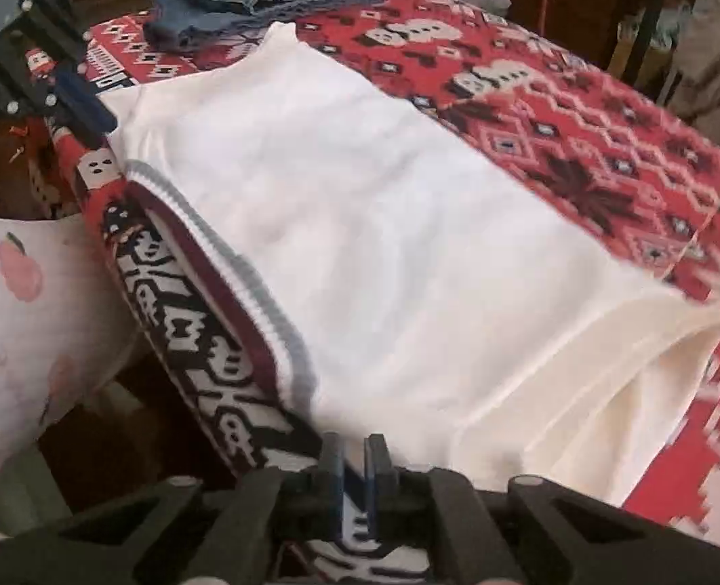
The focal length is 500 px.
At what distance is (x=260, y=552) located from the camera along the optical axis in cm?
6.4

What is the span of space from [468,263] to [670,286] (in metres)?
0.149

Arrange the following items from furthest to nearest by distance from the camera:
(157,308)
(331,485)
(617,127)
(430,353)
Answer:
(617,127) → (157,308) → (430,353) → (331,485)

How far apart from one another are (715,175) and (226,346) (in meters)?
0.472

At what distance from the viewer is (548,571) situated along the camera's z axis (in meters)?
0.063

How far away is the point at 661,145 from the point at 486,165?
0.237 meters

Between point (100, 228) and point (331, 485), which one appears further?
point (100, 228)

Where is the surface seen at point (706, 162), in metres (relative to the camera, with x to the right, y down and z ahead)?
(0.353, -0.138, 0.414)

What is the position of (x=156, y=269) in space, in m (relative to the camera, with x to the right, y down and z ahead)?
(-0.112, -0.014, 0.262)

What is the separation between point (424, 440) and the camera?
0.623ft

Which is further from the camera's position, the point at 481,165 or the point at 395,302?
the point at 481,165

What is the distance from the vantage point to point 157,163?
28.9cm

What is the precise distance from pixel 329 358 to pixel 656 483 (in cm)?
16.8

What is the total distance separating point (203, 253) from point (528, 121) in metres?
0.305

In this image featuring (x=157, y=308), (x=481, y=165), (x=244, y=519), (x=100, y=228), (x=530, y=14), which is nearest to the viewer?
(x=244, y=519)

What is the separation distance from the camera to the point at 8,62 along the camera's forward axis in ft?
0.743

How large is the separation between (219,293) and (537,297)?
6.33 inches

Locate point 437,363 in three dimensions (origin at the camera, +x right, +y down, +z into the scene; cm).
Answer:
(3.5, 3.1, 22.1)

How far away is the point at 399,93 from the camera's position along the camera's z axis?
0.410 meters

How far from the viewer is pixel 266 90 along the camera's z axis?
1.216 feet

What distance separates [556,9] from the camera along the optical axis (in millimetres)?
1552

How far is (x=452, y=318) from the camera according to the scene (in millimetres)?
239

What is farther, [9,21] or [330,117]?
[330,117]
